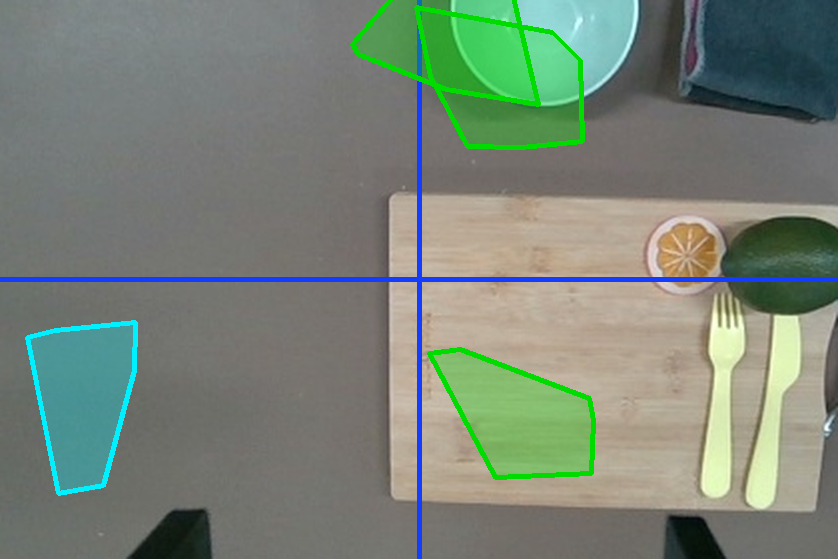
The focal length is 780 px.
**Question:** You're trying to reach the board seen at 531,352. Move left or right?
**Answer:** Right.

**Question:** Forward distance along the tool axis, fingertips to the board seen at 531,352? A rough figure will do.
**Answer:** 406 millimetres from the fingertips.

